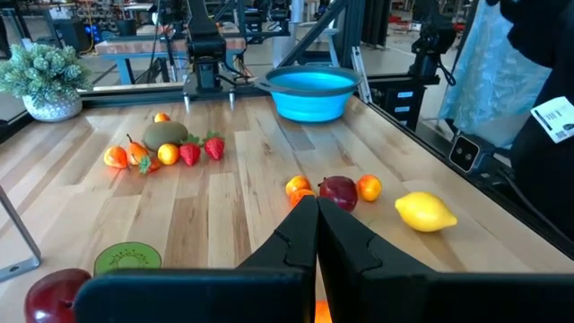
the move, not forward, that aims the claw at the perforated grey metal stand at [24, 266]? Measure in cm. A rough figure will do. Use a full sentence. The gripper is lined up with the perforated grey metal stand at [24, 266] once it moves 27 centimeters left and 14 centimeters down.
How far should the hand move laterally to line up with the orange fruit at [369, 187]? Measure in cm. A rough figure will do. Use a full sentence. The lateral move that lines the hand up with the orange fruit at [369, 187] is 9 centimeters right.
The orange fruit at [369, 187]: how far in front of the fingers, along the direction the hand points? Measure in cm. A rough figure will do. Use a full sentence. The axial distance from the jaws to the orange fruit at [369, 187] is 24 centimeters.
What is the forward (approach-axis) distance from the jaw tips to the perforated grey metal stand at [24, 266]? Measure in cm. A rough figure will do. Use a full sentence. The fingertips would draw even with the perforated grey metal stand at [24, 266] after a forward move of 14 centimeters.
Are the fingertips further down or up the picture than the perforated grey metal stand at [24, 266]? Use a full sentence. The fingertips are further up in the picture.
